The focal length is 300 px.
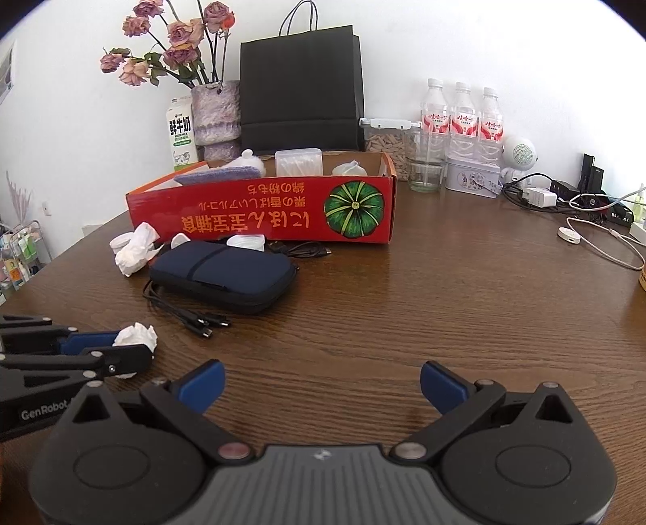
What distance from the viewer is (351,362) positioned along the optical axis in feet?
0.615

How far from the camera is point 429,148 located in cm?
47.9

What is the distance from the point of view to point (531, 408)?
6.4 centimetres

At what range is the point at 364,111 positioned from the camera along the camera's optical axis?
587mm

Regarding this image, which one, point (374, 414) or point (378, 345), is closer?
point (374, 414)

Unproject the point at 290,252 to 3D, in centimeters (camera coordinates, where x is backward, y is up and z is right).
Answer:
(-30.9, 4.1, -3.4)

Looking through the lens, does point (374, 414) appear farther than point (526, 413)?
Yes

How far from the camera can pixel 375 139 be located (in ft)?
1.719

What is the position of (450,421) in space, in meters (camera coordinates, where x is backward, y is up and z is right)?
(-0.066, -0.033, 0.032)

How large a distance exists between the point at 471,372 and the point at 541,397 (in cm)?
11.0

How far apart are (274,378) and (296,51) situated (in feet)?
1.972

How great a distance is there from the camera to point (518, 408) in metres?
0.072

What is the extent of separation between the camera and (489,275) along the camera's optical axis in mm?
265

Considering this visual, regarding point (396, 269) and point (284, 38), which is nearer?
point (396, 269)

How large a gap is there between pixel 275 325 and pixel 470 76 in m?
0.662

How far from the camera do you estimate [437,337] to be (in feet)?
0.661

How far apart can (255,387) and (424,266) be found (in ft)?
0.647

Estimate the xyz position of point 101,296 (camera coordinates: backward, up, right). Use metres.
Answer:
(-0.263, -0.005, -0.242)

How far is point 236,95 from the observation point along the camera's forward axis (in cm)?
54.9

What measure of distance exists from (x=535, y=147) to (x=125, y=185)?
4.121ft

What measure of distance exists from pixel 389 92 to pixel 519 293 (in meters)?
0.544

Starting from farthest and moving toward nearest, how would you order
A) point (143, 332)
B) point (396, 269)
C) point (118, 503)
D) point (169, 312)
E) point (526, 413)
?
point (396, 269) → point (169, 312) → point (143, 332) → point (526, 413) → point (118, 503)

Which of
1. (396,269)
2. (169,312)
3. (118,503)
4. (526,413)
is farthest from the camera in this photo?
(396,269)
